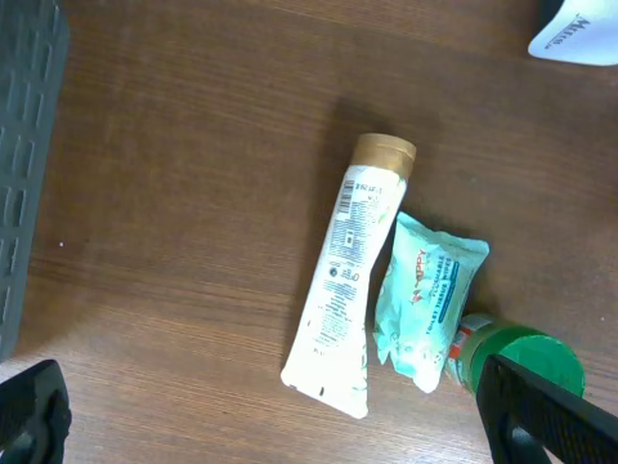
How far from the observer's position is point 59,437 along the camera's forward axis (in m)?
0.092

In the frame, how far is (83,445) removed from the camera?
33.7 centimetres

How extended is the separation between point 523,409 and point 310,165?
29.8cm

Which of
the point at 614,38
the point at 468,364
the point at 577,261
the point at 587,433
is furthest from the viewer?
the point at 577,261

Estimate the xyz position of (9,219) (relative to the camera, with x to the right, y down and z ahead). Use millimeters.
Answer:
(-216, -9, 283)

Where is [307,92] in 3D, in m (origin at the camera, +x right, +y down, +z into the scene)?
(-0.002, -0.120, 0.360)

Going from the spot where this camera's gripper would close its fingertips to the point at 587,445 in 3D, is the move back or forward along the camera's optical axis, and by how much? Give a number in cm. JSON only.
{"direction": "back", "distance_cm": 3.1}

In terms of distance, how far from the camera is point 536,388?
0.078m

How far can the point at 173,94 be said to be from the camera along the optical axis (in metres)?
0.348

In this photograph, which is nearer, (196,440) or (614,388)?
(196,440)

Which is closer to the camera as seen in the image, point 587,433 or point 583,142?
point 587,433

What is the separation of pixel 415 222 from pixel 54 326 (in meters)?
0.312

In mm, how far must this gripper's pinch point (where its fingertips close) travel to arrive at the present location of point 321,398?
257

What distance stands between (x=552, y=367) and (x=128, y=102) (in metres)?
0.379

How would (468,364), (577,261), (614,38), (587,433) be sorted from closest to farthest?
(587,433) → (468,364) → (614,38) → (577,261)

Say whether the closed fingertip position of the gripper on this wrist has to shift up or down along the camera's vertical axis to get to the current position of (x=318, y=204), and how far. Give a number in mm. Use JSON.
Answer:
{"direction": "up", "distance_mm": 58}

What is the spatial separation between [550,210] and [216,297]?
0.299 meters

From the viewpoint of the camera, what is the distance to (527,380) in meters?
0.080

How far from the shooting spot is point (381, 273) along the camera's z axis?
363 mm

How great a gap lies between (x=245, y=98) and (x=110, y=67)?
118mm

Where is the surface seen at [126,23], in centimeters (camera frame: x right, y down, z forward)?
(-15.6, -17.8, 34.5)

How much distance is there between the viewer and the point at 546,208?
38.1 cm

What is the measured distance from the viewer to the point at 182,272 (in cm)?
34.7

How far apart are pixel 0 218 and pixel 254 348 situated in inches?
8.44

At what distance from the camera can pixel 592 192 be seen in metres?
0.385

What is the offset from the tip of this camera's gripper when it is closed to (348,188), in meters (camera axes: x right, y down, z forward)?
(0.038, -0.067, 0.232)

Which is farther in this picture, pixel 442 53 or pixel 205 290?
pixel 442 53
